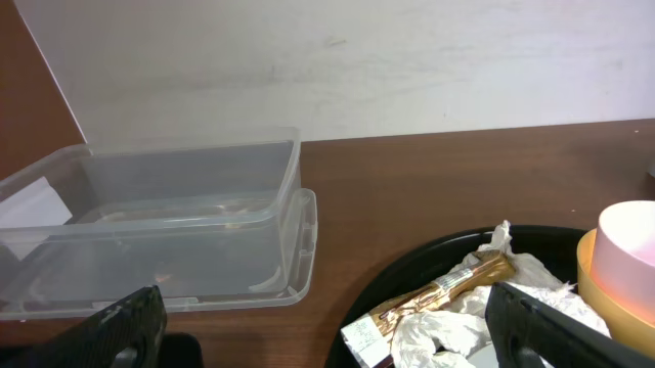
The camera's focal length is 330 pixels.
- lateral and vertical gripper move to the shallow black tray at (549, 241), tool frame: right by 21cm, down by 12cm
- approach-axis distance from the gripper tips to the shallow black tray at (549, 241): 19cm
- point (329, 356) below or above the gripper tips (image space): below
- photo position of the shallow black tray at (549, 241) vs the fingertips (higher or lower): higher
